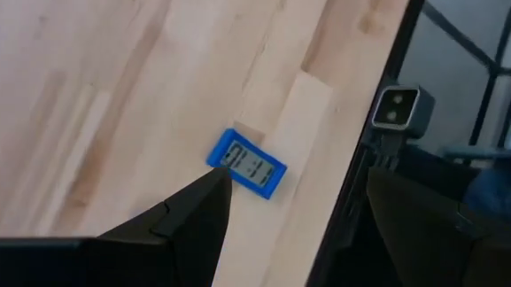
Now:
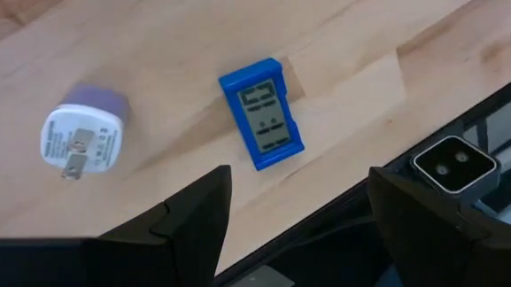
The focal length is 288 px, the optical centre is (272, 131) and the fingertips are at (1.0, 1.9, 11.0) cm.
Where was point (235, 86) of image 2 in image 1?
[217, 158]
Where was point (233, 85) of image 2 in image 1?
[215, 159]
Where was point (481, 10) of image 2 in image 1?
[335, 9]
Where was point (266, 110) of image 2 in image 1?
[245, 160]
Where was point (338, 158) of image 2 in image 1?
[320, 156]
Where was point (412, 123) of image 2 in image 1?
[353, 100]
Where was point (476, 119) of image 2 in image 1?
[400, 64]
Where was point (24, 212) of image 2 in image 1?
out of view
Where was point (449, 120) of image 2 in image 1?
[378, 81]
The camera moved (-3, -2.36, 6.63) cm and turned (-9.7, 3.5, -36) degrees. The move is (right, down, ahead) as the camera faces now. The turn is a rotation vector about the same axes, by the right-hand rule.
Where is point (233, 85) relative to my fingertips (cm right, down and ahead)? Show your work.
Match in image 1: (215, 159)
Lens distortion: small
With the camera's turn undone = (215, 159) rotated by (9.7, -3.5, 36) degrees = (206, 68)
Shift in x = 206 - 233 = -27 px
Pixels from centre = 206 - 272 = -66 px
Depth = (focal length · move right - pixels from centre · move ahead) / shift = (288 · (-3) - (-66) · 6.63) / (-27) = (-864 - (-437.58)) / (-27) = -426.42 / (-27) = 15.8 cm
Right of the camera = (x - centre x) · depth / focal length = (233 - 272) · 15.8 / 288 = -2.1 cm
Down from the camera = (y - centre y) · depth / focal length = (85 - 131) · 15.8 / 288 = -2.5 cm
Offset = (right, down, depth) - fingertips = (-2.1, -2.5, 15.8) - (1.0, 1.9, 11.0) = (-3.1, -4.4, 4.8) cm
Between the fingers? no
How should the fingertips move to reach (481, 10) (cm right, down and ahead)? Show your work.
Match in image 1: (335, 9)
Lens distortion: small
With the camera's turn undone = (335, 9) rotated by (9.7, -3.5, 36) degrees = (400, 14)
Shift in x = 400 - 481 = -81 px
Pixels from centre = 400 - 272 = 128 px
Depth = (focal length · move right - pixels from centre · move ahead) / shift = (288 · (-3) - 128 · 6.63) / (-81) = (-864 - 848.64) / (-81) = -1712.64 / (-81) = 21.1 cm
Right of the camera ≈ 15.6 cm
Down from the camera ≈ -9.0 cm
Offset = (right, down, depth) - fingertips = (15.6, -9.0, 21.1) - (1.0, 1.9, 11.0) = (14.6, -10.9, 10.1) cm
Between the fingers? no
